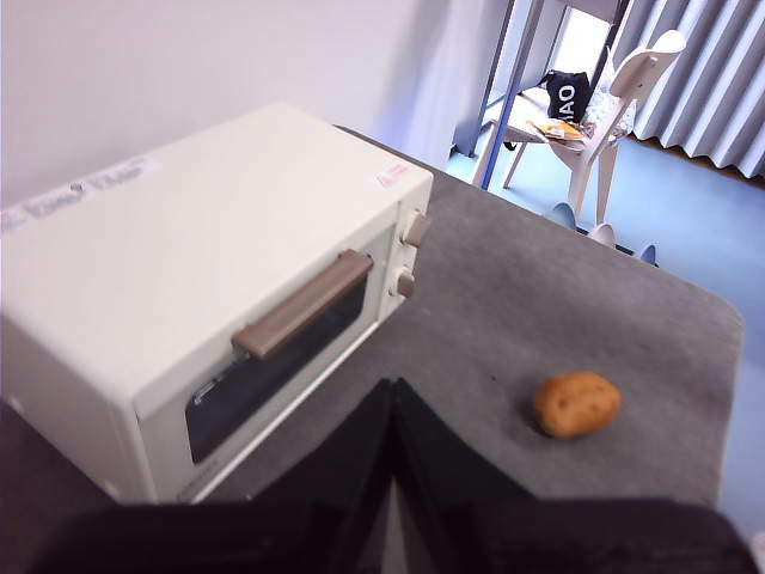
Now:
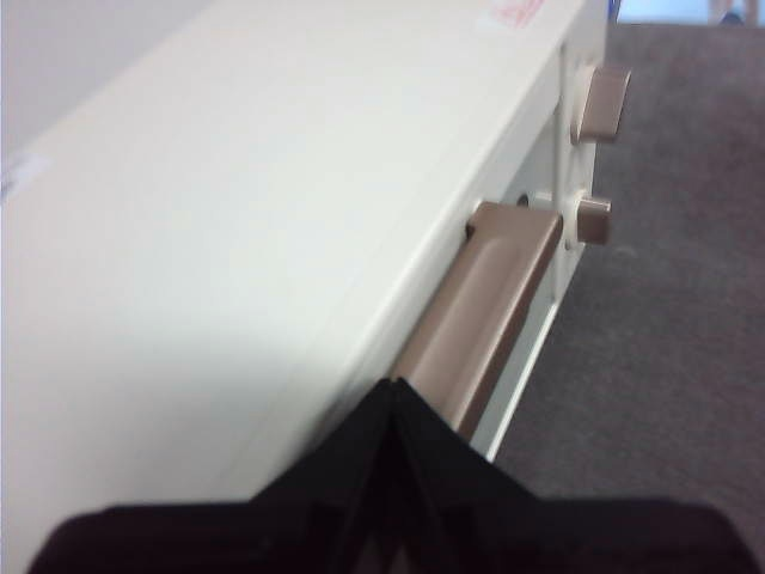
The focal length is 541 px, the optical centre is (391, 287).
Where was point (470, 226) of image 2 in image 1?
[340, 255]
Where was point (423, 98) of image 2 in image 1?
[338, 201]
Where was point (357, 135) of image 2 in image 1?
[308, 206]
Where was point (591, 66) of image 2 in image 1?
[416, 212]
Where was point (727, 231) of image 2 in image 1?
[479, 317]
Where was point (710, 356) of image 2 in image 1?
[444, 372]
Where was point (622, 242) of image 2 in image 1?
[425, 306]
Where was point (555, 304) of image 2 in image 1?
[376, 322]
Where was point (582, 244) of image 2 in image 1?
[401, 297]
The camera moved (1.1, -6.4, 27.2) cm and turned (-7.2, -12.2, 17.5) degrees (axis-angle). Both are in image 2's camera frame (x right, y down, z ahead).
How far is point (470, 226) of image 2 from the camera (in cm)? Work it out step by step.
Match in image 1: (340, 255)
Lens distortion: small
Without the rotation = (340, 255) rotated by (7.2, 12.2, -17.5) degrees = (436, 186)
Shift in y = 186 - 226 = -40 px
Pixels from centre = 186 - 287 = -101 px
Depth = (focal length * move down - pixels from centre * move ahead) / shift = (541 * (-6.4) - (-101) * 27.2) / (-40) = (-3462.4 - (-2747.2)) / (-40) = -715.2 / (-40) = 17.9 cm
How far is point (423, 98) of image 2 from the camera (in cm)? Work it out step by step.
Match in image 1: (338, 201)
Lens distortion: small
Without the rotation = (338, 201) rotated by (7.2, 12.2, -17.5) degrees = (417, 134)
Shift in y = 134 - 98 = 36 px
Pixels from centre = 134 - 287 = -153 px
Depth = (focal length * move down - pixels from centre * move ahead) / shift = (541 * (-6.4) - (-153) * 27.2) / 36 = (-3462.4 - (-4161.6)) / 36 = 699.2 / 36 = 19.4 cm
